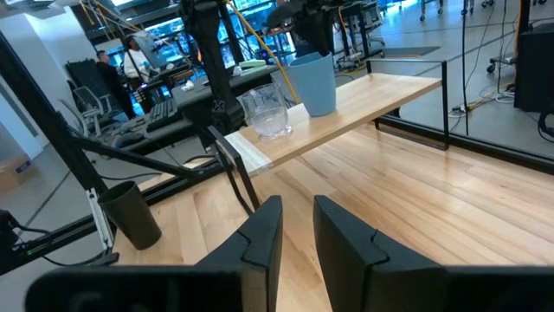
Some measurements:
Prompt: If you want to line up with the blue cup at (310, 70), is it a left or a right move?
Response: Right.

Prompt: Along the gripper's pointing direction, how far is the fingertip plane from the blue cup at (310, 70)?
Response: ~402 millimeters.

